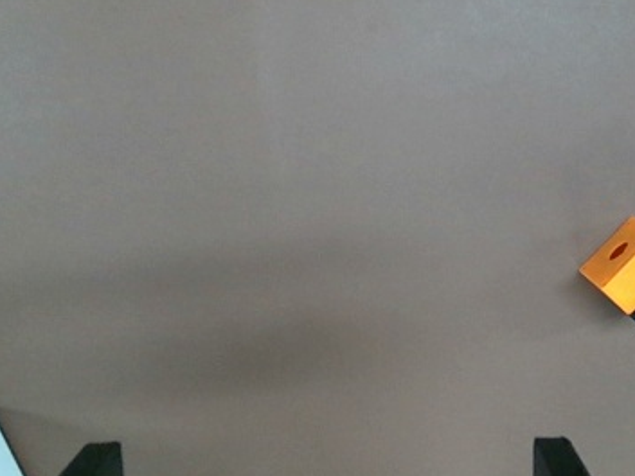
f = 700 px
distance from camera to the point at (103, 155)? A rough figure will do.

Somewhere near 0.66 meters.

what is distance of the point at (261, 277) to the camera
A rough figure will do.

Roughly 0.67 meters from the viewpoint.

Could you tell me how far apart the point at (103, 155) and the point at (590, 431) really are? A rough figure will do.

My estimate is 0.53 meters.

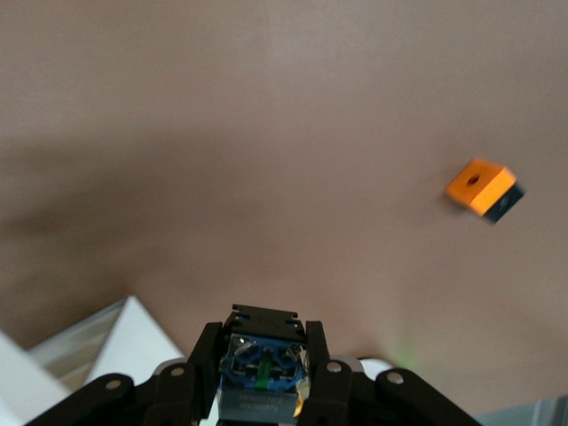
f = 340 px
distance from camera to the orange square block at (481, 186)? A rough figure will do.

Somewhere near 0.54 meters.

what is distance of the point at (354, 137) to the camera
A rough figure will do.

Roughly 0.55 meters from the viewpoint.

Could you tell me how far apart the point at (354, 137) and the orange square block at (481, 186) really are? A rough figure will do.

My estimate is 0.22 meters.

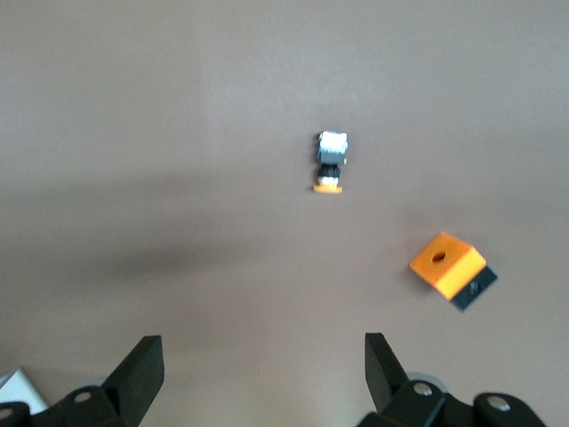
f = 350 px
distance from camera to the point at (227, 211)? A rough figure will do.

Somewhere near 0.47 meters.

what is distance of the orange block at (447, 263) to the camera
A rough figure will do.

Roughly 0.47 meters from the viewpoint.

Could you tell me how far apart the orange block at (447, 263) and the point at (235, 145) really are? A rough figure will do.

My estimate is 0.33 meters.

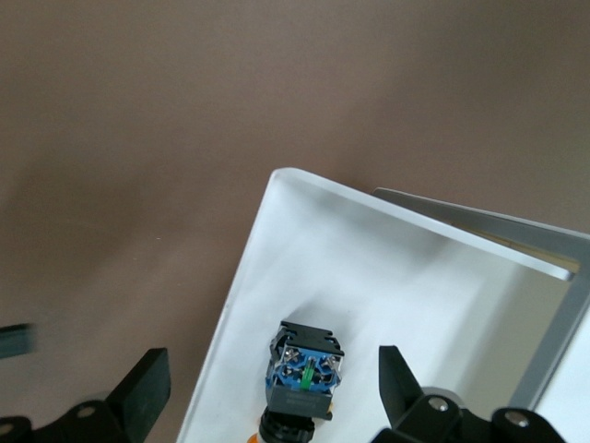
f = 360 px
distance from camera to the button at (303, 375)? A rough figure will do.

Somewhere near 0.20 meters.

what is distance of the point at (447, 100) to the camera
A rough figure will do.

Roughly 0.41 meters from the viewpoint.

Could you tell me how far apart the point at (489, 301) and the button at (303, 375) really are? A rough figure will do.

My estimate is 0.12 meters.

